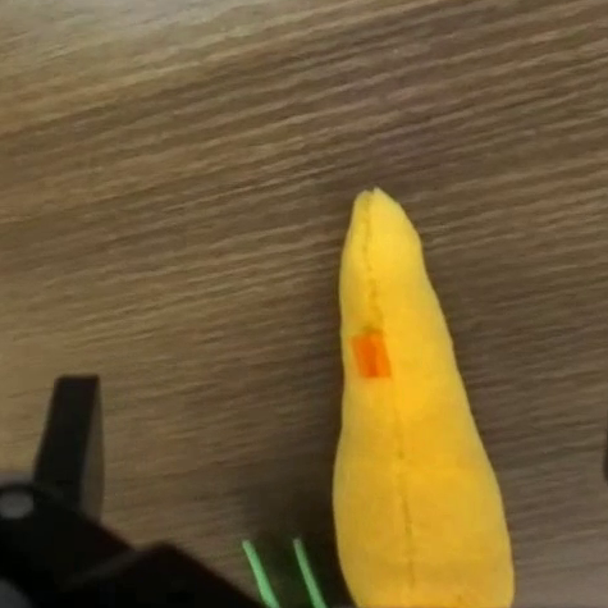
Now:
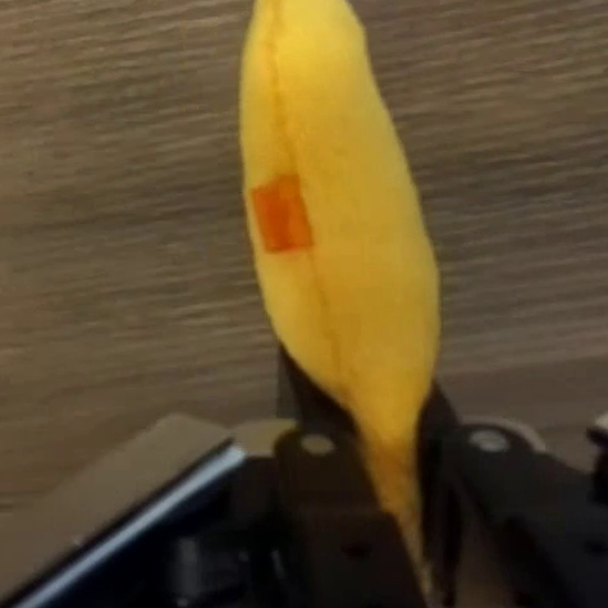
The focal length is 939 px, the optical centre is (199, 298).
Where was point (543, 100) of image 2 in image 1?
out of view
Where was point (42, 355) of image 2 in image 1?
out of view
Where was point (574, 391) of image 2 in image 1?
out of view
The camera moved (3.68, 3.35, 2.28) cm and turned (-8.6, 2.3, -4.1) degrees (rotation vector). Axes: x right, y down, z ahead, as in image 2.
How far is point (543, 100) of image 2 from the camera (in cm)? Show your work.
Same point in image 1: out of view, so can't triangulate
Estimated depth ≈ 22.2 cm
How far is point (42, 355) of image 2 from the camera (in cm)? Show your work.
Same point in image 1: out of view, so can't triangulate
Estimated depth ≈ 26.7 cm
